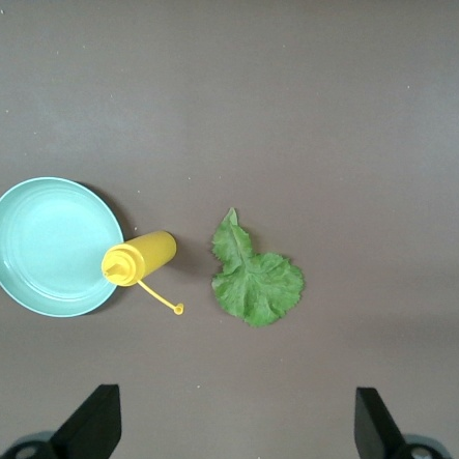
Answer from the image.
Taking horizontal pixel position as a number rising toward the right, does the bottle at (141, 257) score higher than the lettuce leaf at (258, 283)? no
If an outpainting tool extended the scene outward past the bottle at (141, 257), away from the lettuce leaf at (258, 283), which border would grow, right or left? left
